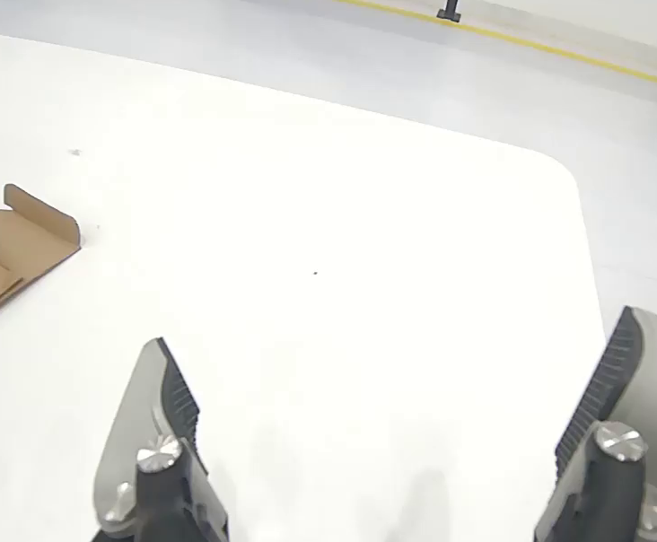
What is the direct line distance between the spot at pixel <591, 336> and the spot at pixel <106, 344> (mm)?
338

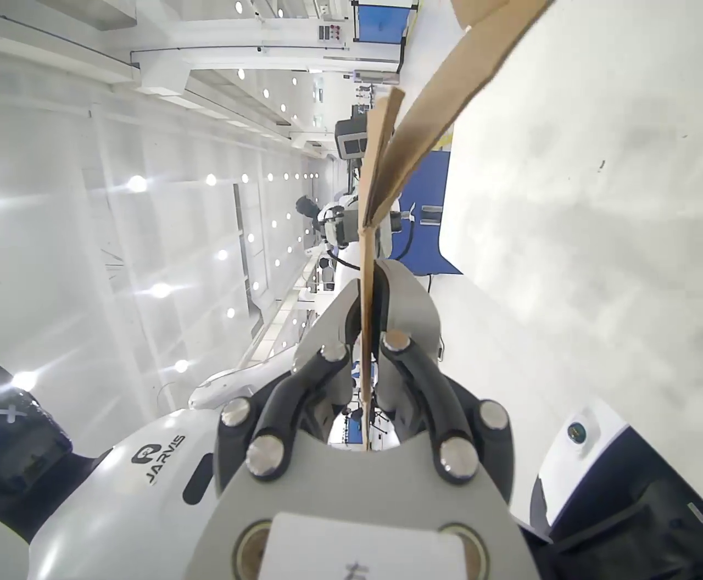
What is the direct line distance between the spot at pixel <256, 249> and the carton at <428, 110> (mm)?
7010

